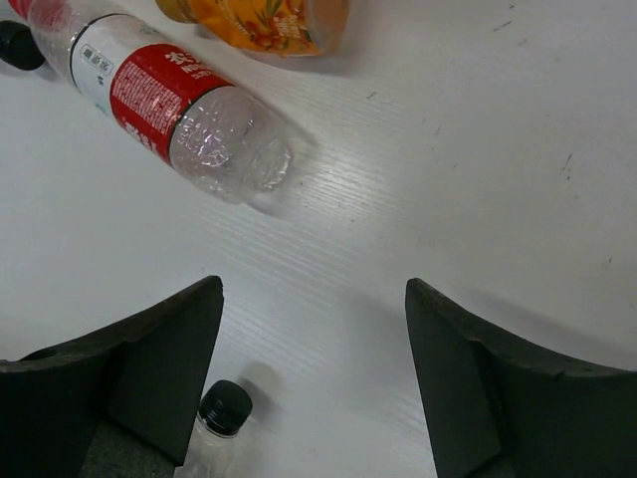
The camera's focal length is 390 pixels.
Please tell me the depth of point x=276, y=344 as seen from the camera. Answer: about 10.1 inches
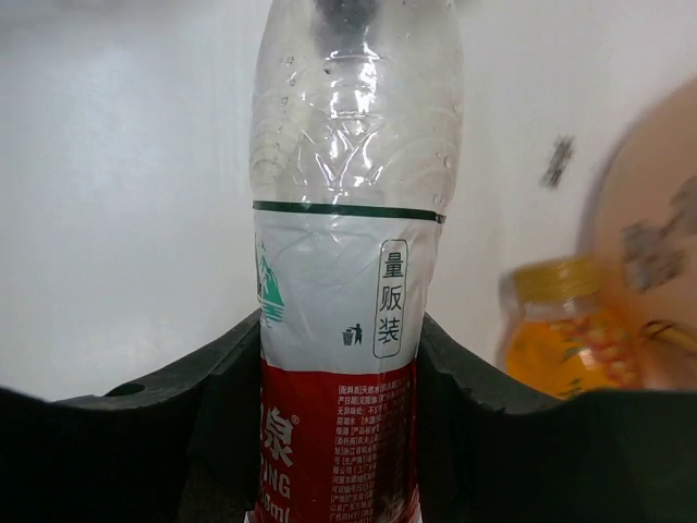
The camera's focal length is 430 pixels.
Please tell me the depth of point x=664, y=213 as seen from the camera. Answer: about 6.9 inches
